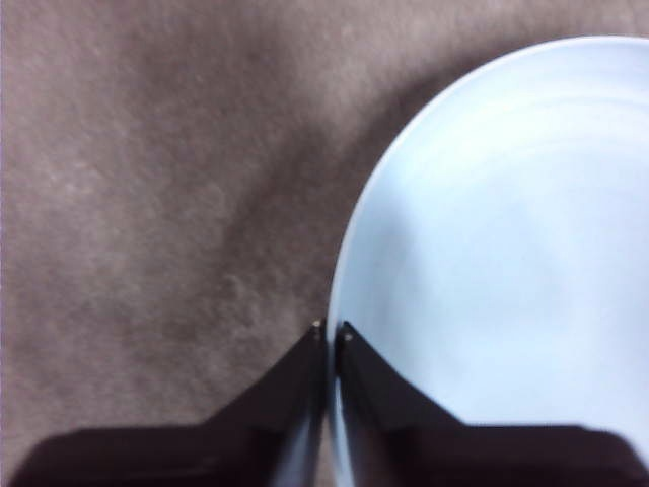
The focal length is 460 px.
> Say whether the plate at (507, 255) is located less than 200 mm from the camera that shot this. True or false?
true
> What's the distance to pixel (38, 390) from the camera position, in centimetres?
roughly 16.5 cm
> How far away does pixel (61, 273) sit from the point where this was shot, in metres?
roughly 0.168 m
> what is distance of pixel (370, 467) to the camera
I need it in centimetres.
roughly 8.5 cm
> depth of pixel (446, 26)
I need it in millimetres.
roughly 178 mm
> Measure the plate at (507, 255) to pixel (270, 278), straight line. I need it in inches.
roughly 3.4 in
